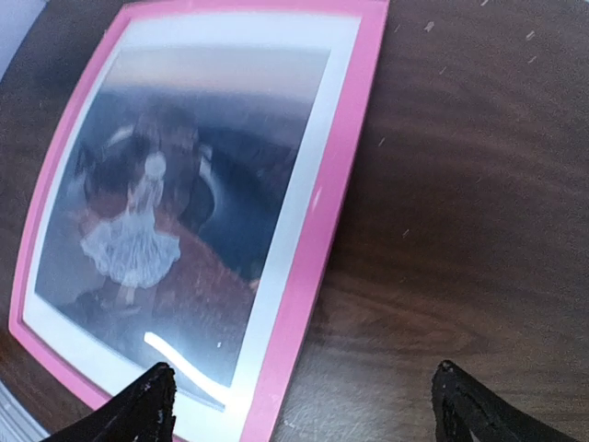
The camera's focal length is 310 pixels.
**Question:** Tell me: the spot at pixel <78, 207> or the spot at pixel <254, 193>, which is nearer the camera?
**Answer:** The spot at pixel <254, 193>

**Question:** How far apart are the spot at pixel <78, 207> and the spot at pixel <208, 173> in real space, point to point?
**Answer:** Around 15.6 cm

**Question:** Tell me the distance from the viewpoint to the spot at pixel <208, 173>.
**Answer:** Around 23.7 cm

**Question:** distance from camera to the spot at pixel <140, 250>?
**Answer:** Around 24.0 cm

**Question:** Need depth of the spot at pixel <282, 124> from the camera.
**Answer:** Around 23.4 cm

**Question:** What's the depth to the spot at pixel <121, 378>?
**Answer:** Around 22.7 cm

